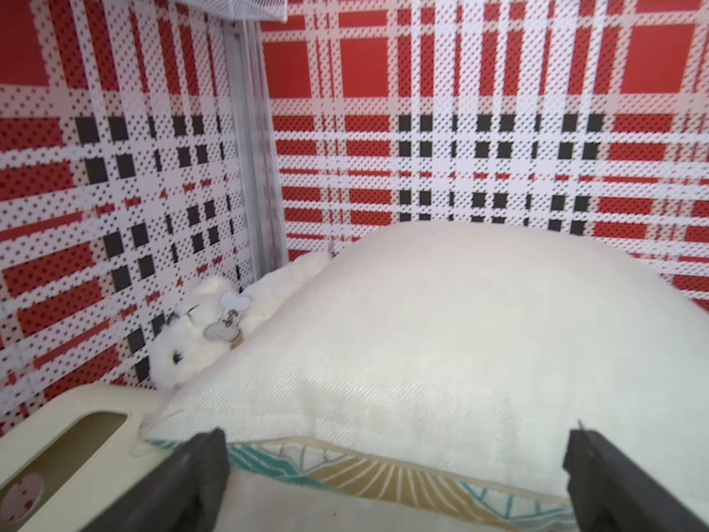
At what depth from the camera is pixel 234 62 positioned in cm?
50.2

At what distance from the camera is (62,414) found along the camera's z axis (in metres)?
0.27

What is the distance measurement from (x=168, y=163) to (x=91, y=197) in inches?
3.85

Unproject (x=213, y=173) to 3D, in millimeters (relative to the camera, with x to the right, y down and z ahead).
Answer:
(-187, -118, 510)

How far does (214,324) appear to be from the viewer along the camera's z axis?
40.7 cm

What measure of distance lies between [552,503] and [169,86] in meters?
0.50

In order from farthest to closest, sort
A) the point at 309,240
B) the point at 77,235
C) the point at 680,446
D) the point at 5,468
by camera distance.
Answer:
1. the point at 309,240
2. the point at 77,235
3. the point at 5,468
4. the point at 680,446

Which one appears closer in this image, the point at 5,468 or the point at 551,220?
the point at 5,468

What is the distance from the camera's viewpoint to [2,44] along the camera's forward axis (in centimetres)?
28.3

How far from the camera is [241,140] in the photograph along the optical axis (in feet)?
1.78

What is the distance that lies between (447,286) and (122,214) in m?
0.33

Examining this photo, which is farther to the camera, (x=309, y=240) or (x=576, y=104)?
(x=309, y=240)

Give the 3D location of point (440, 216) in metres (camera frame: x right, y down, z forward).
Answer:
(0.134, -0.072, 0.548)

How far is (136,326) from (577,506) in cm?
44.2

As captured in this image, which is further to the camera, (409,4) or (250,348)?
(409,4)

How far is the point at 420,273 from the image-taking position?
27.0 cm

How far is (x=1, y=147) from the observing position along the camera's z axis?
0.29 m

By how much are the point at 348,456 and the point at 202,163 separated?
0.40 m

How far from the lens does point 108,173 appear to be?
0.37m

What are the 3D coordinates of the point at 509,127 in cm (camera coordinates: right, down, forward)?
(21.4, -17.8, 47.1)

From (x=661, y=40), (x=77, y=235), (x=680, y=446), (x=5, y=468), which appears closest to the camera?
(x=680, y=446)

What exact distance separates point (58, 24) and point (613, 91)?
57.7 centimetres

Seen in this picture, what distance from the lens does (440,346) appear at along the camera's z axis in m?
0.22
